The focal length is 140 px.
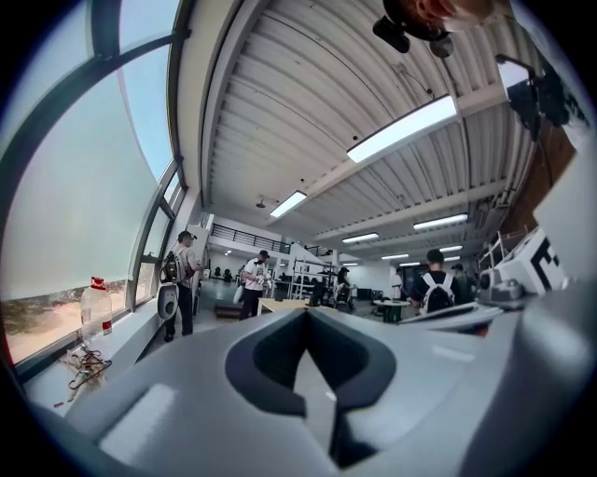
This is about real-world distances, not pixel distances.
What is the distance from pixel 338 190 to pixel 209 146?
7.300 feet

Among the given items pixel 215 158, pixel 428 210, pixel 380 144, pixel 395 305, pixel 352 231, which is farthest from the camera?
pixel 352 231

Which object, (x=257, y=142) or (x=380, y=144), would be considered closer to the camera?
(x=380, y=144)

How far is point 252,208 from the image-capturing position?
3571 millimetres

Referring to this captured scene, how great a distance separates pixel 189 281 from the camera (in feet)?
5.22

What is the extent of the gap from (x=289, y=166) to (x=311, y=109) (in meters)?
0.95

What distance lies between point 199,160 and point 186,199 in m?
0.99

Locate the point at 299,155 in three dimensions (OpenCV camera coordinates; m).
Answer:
(-0.026, -1.189, 1.835)

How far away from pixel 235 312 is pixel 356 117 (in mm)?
4200

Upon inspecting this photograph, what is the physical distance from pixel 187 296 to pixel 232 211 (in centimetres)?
268.5

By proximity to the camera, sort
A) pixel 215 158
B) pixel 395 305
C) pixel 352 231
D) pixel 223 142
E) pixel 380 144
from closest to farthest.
1. pixel 380 144
2. pixel 223 142
3. pixel 215 158
4. pixel 395 305
5. pixel 352 231

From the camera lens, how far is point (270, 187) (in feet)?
8.71

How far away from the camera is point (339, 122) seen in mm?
1299

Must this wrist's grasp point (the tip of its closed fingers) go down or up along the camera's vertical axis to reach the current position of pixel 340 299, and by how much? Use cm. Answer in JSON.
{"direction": "down", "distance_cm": 130.9}

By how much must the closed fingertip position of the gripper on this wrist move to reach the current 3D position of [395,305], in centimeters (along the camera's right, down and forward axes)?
(221.7, 154.8, 270.5)

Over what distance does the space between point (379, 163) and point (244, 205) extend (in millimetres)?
3105

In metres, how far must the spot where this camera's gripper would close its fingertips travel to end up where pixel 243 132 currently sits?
2.13

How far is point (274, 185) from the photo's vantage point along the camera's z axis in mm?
2592

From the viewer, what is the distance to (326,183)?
82.76 inches

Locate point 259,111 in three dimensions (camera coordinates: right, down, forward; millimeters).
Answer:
(-469, -1427, 1223)

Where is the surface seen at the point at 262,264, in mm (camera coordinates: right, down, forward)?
(-748, 496, 2612)

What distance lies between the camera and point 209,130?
1.26m

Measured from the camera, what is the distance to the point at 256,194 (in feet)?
9.56

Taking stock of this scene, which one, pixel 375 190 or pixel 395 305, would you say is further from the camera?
pixel 395 305

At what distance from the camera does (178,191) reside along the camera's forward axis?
2053mm

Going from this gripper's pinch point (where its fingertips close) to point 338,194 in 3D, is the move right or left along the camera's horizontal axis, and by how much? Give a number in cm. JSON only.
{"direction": "right", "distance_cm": 70.6}

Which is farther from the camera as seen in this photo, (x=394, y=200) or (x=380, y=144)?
(x=394, y=200)
